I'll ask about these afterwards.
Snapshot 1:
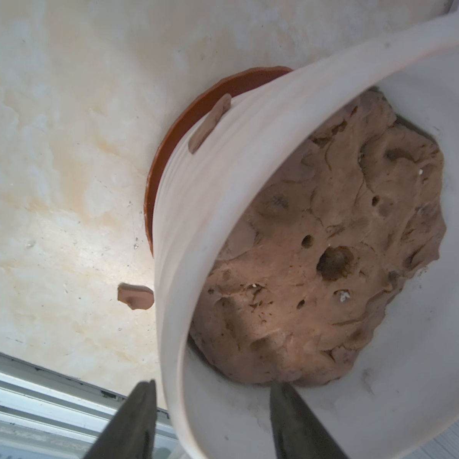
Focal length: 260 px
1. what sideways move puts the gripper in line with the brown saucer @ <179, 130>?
0.019 metres left.
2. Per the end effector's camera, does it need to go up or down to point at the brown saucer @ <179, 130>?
Up.
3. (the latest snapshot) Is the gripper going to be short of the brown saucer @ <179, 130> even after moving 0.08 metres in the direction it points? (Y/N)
Y.
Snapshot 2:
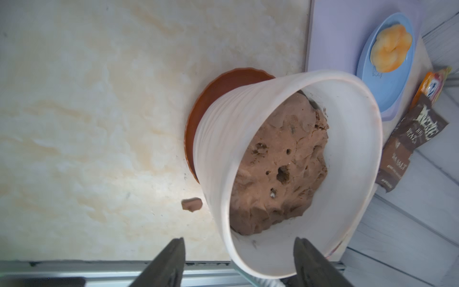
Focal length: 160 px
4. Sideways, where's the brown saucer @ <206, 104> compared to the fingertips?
0.041 metres left.
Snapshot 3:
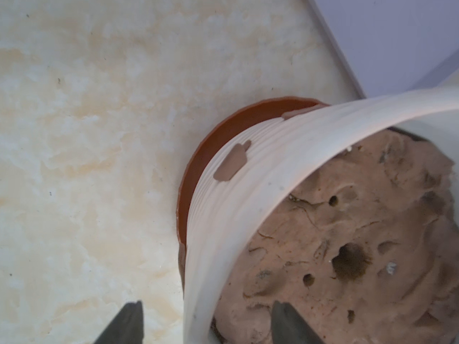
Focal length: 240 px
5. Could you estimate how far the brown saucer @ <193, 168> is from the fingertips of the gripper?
0.138 metres.
